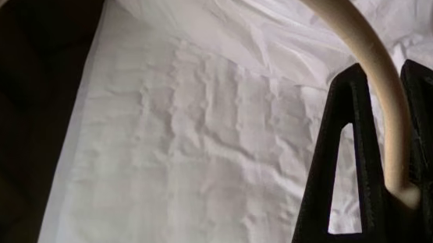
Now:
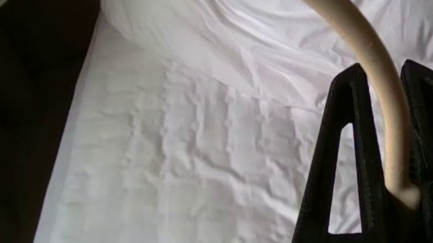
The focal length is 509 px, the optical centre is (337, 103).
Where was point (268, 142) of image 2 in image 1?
[278, 120]
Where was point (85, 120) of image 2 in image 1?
[94, 98]
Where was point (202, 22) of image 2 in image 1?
[211, 0]
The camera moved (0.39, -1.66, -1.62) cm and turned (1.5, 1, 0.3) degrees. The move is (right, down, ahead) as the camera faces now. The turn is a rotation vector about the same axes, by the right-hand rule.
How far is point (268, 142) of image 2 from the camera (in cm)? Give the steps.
In image 1: (278, 120)
Lens distortion: small
With the camera's turn undone = (278, 120) rotated by (-1.5, -1, -0.3) degrees = (269, 134)
Shift in y = 134 - 142 = -8 px, too small to triangulate
Depth by eye ≈ 97.8 cm
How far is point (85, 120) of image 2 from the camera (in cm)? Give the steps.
In image 1: (94, 98)
Lens distortion: small
With the camera's turn undone = (94, 98) rotated by (-1.5, -1, -0.3) degrees = (83, 113)
Shift in y = 113 - 120 = -7 px, too small to triangulate
Depth by eye ≈ 105.6 cm
